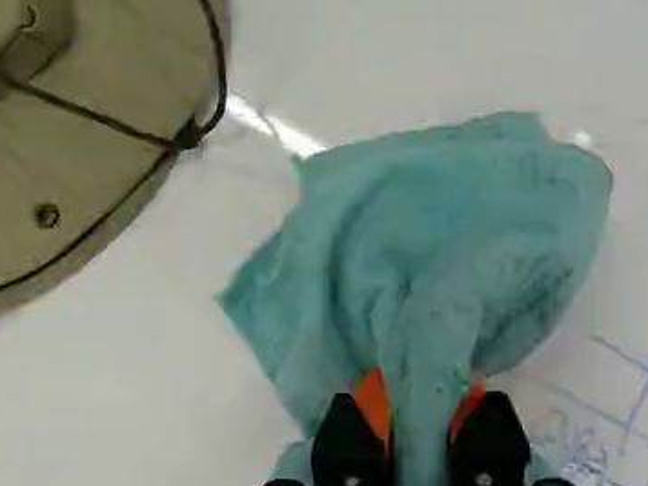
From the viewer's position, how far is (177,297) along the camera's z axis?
238 millimetres

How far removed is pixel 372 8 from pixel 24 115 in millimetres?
200

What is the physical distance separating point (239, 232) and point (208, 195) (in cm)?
2.8

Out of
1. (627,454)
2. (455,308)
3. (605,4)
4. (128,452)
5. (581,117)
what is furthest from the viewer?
(605,4)

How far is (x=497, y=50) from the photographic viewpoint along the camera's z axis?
26.1 cm

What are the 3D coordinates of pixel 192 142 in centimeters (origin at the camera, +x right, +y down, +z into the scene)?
(-6.9, -5.3, 26.8)

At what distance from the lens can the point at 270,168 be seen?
0.844ft

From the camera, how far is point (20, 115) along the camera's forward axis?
10.54 inches

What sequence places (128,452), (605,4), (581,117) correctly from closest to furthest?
(128,452), (581,117), (605,4)

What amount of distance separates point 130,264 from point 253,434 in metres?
0.11

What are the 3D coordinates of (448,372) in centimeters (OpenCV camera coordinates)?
(3.5, 3.7, 11.7)

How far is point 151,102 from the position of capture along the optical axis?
271mm

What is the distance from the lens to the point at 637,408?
17.0cm

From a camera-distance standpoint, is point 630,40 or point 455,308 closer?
point 455,308

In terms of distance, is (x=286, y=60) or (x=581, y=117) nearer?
(x=581, y=117)

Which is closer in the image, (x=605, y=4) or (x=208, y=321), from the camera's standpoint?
(x=208, y=321)

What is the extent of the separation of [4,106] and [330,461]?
25.8 centimetres

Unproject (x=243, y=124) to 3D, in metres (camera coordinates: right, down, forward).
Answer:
(-0.043, -0.065, 0.271)

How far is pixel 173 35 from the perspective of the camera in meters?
0.28

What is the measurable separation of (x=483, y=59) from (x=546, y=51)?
39 millimetres

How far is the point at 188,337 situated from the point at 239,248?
5.1 cm

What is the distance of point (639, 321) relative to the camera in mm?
185

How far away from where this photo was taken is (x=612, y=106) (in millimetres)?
233
